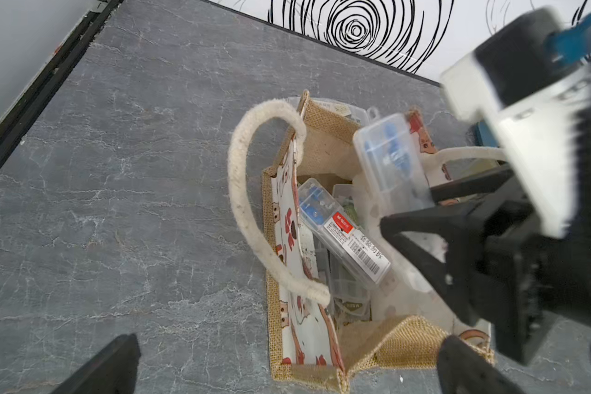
how far forward along the tool axis is the bag at column 320, row 128 relative to the finger tips
Answer:
223 millimetres.
Exercise: find the lateral displacement from the fingertips to the bag at column 320, row 128.
Answer:
Right by 31 millimetres.
